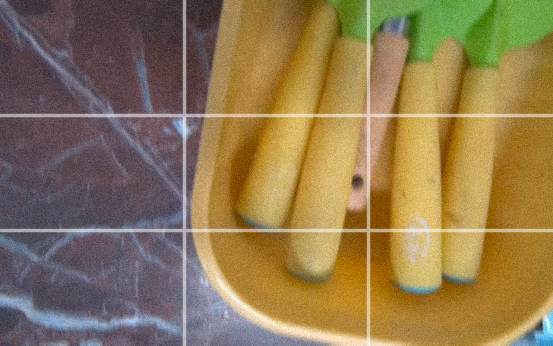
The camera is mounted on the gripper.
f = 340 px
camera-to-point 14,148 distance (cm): 18
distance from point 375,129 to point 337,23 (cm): 5
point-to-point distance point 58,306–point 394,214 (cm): 19
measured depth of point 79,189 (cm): 19
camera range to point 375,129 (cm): 17
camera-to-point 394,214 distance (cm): 16
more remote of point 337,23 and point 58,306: point 58,306
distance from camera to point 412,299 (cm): 16
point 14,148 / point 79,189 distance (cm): 3
